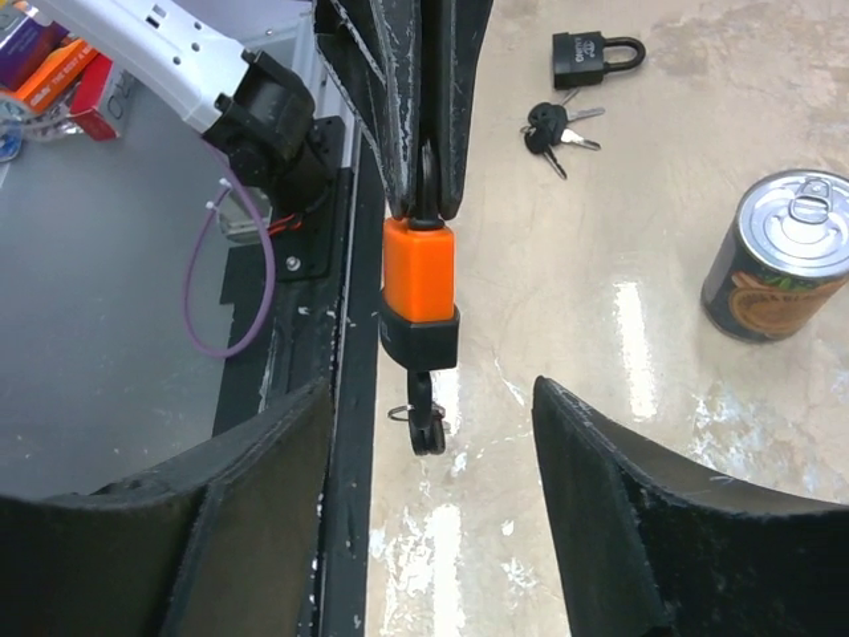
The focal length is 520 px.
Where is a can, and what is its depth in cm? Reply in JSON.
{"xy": [783, 259], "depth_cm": 29.6}
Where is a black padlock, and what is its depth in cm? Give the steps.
Position in the image: (579, 65)
Edges: (552, 62), (643, 58)
Size in pixels = √((643 − 552)² + (62 − 58)²) = 91 px
Physical size ≈ 8.9 cm
Distance from the camera = focal length × physical size / size in pixels = 520 × 8.9 / 91 = 50.9 cm
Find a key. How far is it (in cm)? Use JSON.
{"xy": [537, 138], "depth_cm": 49.1}
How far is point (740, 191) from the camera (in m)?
0.431
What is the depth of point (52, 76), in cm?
62.7
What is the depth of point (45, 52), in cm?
63.2
